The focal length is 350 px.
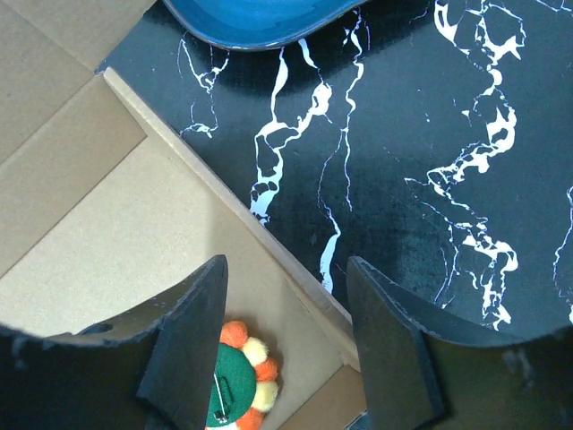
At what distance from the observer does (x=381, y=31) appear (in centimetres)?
21.3

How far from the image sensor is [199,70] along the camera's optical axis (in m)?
0.220

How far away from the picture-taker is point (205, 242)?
0.206 m

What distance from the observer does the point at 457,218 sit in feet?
0.646

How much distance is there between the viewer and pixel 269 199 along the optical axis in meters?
0.207

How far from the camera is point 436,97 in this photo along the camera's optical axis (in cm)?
20.6

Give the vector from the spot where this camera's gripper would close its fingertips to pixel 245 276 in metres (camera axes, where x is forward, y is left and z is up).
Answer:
(0.053, 0.024, -0.014)

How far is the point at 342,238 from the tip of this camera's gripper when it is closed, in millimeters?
61

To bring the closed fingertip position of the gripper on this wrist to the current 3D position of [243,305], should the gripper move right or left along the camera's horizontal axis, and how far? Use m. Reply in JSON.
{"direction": "left", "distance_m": 0.025}

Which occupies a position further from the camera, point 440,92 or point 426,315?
point 440,92

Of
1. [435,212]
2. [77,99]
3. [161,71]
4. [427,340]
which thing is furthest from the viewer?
[161,71]

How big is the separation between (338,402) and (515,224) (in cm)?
13.6

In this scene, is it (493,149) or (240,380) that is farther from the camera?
(493,149)

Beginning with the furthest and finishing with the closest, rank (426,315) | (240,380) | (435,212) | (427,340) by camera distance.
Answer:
(435,212) → (240,380) → (426,315) → (427,340)

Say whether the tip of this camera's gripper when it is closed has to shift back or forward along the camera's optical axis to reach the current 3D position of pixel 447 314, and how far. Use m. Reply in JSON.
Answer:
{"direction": "back", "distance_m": 0.064}

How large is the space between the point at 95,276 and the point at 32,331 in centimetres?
5.0

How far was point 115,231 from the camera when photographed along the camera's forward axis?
0.211m

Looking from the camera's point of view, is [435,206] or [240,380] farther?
[435,206]

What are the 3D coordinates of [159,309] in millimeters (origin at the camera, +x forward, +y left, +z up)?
(90, 34, -23)

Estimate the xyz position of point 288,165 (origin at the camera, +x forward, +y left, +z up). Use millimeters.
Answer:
(208, 1, 32)

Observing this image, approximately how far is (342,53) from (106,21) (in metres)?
0.132

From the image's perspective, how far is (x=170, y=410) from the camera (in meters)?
0.080

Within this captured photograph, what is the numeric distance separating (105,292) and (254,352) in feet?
0.322

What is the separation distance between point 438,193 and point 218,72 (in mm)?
152

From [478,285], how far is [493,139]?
0.276 feet

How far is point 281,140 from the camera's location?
21.0cm

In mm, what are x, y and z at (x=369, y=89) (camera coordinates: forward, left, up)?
(210, -48, 78)
